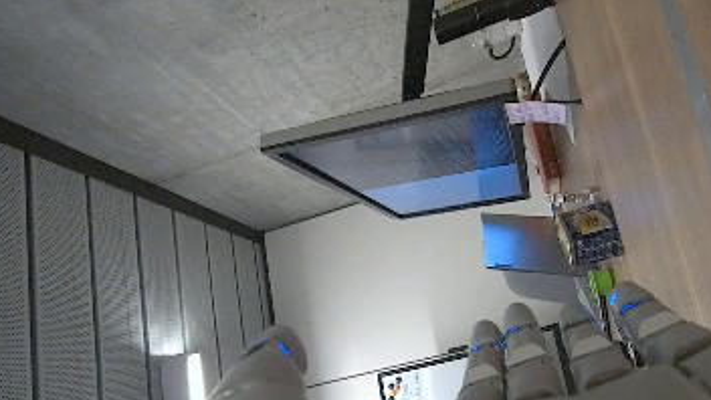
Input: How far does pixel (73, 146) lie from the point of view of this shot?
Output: Approximately 187.7 centimeters.
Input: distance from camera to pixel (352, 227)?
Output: Approximately 267.2 centimeters.
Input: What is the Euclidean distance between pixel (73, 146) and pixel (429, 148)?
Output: Best guess: 159.3 centimeters.
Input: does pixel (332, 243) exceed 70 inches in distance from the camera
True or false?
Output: True.
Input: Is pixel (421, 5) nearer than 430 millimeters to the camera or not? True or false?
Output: False.
